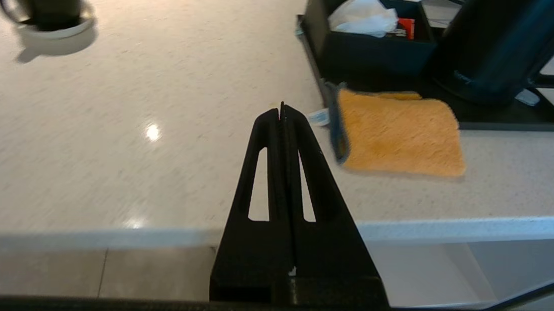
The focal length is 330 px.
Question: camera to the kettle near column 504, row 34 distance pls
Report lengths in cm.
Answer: It's about 41.0 centimetres away.

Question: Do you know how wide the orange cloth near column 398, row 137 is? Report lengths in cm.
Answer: Maybe 15.9 centimetres.

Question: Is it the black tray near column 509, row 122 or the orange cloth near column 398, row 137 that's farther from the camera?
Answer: The black tray is further away.

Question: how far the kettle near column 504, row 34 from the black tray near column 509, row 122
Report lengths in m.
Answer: About 0.120 metres apart.

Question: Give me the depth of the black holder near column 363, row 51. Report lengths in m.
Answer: Looks like 0.444 metres.

